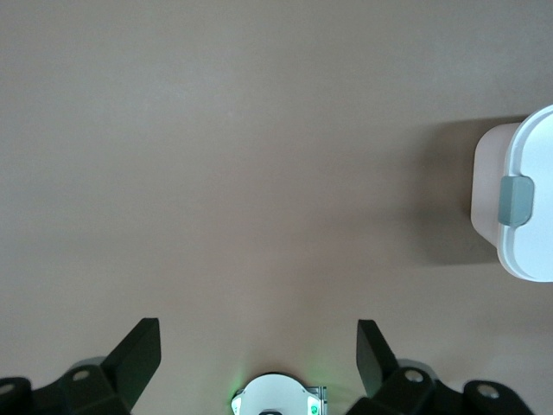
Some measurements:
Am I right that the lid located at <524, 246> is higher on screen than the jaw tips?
Yes.
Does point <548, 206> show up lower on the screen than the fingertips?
No.
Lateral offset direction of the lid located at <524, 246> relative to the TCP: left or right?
Right.
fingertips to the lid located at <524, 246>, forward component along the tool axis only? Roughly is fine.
Around 283 mm.
